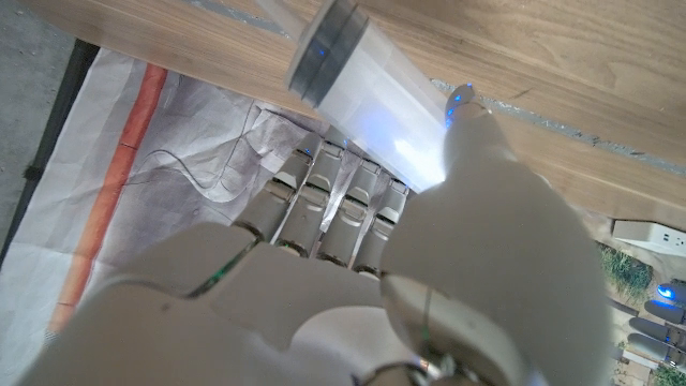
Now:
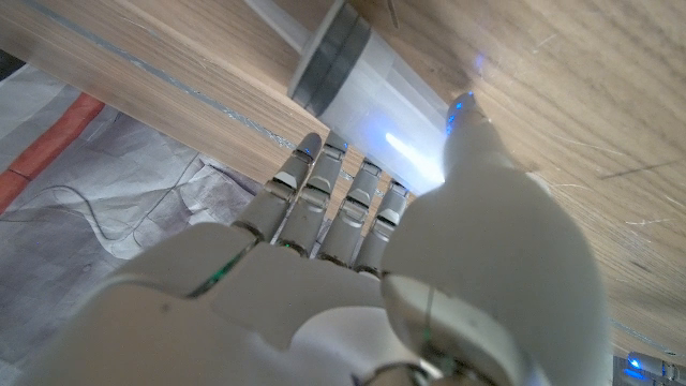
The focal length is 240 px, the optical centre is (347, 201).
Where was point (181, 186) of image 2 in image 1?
[247, 133]
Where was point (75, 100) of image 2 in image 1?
[145, 72]
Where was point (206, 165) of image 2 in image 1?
[263, 110]
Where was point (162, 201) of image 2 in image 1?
[235, 149]
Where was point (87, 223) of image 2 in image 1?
[185, 177]
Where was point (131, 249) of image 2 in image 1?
[222, 193]
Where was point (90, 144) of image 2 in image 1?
[167, 110]
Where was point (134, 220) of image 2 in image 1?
[218, 169]
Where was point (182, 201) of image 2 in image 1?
[251, 147]
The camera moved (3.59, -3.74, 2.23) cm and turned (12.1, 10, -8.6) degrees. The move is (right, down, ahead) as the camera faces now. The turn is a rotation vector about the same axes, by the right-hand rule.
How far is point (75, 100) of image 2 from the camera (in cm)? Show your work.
Match in image 1: (145, 72)
Lens distortion: small, but non-square pixels can throw off triangulation
Estimated depth ~ 44.9 cm
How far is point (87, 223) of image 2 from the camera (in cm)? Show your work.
Match in image 1: (185, 177)
Lens distortion: small
With the camera's turn undone = (185, 177) rotated by (-12.1, -10, 8.6) degrees = (120, 197)
Parallax in x = 120 - 87 = 33 px
Pixels from centre = 120 - 347 = -227 px
Depth = (focal length * move right - pixels from centre * move ahead) / parallax = (240 * 3.59 - (-227) * 2.23) / 33 = (861.6 - (-506.21)) / 33 = 1367.81 / 33 = 41.4 cm
